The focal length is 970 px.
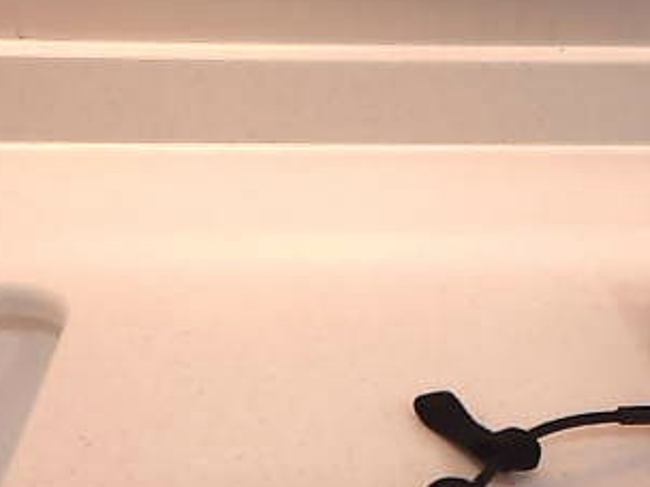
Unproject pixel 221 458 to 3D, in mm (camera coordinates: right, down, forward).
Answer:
(-31, 65, 299)

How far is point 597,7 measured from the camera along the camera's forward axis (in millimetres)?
511

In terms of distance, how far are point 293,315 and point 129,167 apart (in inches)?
6.63

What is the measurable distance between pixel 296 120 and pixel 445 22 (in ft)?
0.315

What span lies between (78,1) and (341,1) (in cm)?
13.6

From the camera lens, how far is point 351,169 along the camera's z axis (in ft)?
1.650

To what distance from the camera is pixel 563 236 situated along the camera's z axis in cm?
43.5

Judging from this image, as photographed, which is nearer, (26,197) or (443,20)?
(26,197)

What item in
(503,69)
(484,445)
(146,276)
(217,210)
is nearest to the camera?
(484,445)

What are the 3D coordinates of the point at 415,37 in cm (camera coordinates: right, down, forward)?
(4.9, -11.1, 51.7)

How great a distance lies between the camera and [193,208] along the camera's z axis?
0.458 m

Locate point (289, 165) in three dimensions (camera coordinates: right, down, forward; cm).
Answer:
(-1.8, -4.1, 50.5)

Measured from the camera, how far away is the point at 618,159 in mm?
519

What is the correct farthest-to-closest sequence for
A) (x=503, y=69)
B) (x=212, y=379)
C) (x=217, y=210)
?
(x=503, y=69), (x=217, y=210), (x=212, y=379)

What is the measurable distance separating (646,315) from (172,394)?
0.183m

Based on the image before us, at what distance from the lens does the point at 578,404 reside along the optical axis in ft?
1.058

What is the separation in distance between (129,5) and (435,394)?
11.39 inches

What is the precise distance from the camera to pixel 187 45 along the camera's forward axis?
20.15 inches

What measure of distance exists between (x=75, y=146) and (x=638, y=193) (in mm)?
295

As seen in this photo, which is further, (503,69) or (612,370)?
(503,69)

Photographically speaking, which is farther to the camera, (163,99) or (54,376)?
(163,99)

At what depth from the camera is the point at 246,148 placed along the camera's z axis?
1.724ft

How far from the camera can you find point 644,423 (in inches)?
11.86
